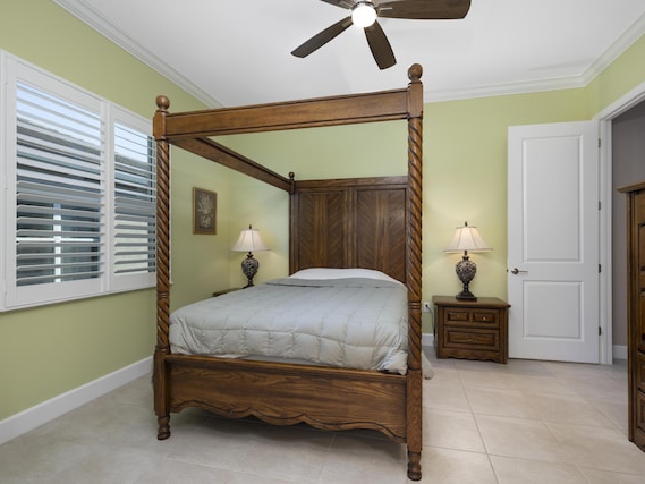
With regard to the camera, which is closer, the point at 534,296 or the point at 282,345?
the point at 282,345

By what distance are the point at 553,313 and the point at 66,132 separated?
4.32 metres

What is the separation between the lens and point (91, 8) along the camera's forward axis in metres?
2.34

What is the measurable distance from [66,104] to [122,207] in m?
0.78

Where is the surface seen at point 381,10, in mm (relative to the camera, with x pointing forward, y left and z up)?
(1884, -343, 1336)

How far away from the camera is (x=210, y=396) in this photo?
1.85 metres

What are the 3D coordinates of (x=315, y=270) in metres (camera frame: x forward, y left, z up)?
(3.67, 0.07, -0.32)

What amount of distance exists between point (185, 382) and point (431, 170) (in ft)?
10.2

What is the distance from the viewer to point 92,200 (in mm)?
2414

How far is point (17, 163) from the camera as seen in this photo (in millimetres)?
1977

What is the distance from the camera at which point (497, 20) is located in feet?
7.92

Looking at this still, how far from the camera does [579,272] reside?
10.1 ft

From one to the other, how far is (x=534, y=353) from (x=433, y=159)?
2.24 meters

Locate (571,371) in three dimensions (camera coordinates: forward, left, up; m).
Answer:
(2.89, -2.25, -1.16)

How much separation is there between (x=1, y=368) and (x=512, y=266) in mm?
4010

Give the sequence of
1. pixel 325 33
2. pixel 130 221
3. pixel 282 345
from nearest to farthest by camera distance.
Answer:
1. pixel 282 345
2. pixel 325 33
3. pixel 130 221

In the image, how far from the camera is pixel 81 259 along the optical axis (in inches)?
93.8

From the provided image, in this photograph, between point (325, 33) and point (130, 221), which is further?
point (130, 221)

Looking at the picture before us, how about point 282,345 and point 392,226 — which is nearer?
point 282,345

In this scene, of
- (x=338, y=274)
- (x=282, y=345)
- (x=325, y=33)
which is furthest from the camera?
(x=338, y=274)

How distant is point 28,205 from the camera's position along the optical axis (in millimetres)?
2029

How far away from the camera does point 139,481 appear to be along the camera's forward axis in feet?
5.18

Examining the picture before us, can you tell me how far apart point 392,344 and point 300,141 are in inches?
124
